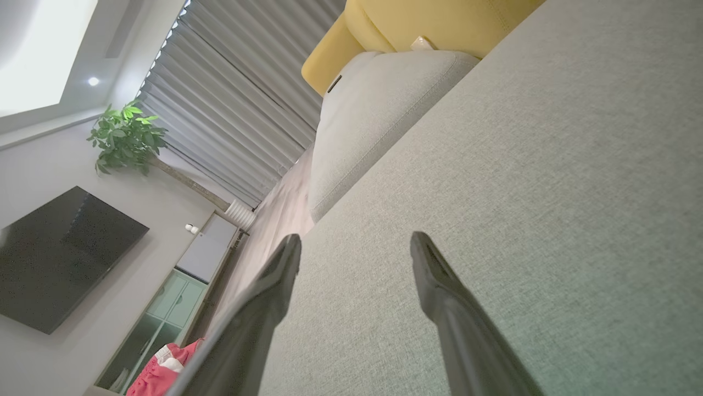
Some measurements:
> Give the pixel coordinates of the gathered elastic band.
The camera can't see the gathered elastic band from here.
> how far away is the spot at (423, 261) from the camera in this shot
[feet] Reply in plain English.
From the viewpoint of this photo, the spot at (423, 261) is 0.3 ft away.
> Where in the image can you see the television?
(60, 258)
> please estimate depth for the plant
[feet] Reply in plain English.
Measured from the camera, the plant is 9.3 ft away.
